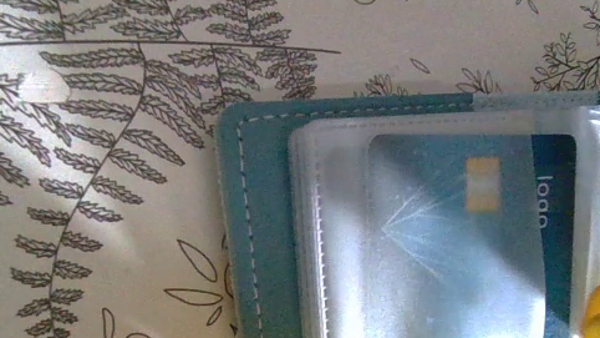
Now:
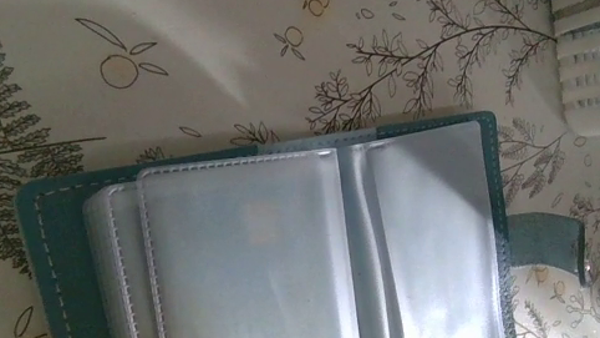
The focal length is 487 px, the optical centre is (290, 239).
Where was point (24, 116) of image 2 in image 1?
[269, 12]
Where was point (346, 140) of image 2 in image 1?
[576, 106]
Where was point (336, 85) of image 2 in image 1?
[565, 48]
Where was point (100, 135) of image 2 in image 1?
[335, 49]
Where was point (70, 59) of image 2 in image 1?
out of view
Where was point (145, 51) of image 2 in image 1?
out of view
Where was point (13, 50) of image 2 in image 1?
out of view
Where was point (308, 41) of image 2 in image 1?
out of view
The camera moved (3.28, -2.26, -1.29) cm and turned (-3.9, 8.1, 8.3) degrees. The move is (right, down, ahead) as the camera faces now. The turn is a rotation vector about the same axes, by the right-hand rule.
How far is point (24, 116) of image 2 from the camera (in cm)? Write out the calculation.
In image 1: (269, 12)
Lens distortion: small
Corrected for the turn = (269, 12) rotated by (3.9, -8.1, -8.3) degrees = (160, -24)
Parallax in y = -24 - 116 = -140 px
Pixels from centre = -24 - 239 = -263 px
Depth = (focal length * move down - pixels from centre * move ahead) / parallax = (487 * (-2.26) - (-263) * (-1.29)) / (-140) = (-1100.62 - 339.27) / (-140) = -1439.89 / (-140) = 10.3 cm
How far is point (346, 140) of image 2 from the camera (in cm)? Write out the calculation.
In image 1: (576, 106)
Lens distortion: small
Corrected for the turn = (576, 106) rotated by (3.9, -8.1, -8.3) degrees = (473, 46)
Parallax in x = 473 - 346 = 127 px
Pixels from centre = 473 - 290 = 183 px
Depth = (focal length * move right - pixels from centre * move ahead) / parallax = (487 * 3.28 - 183 * (-1.29)) / 127 = (1597.36 - (-236.07)) / 127 = 1833.43 / 127 = 14.4 cm
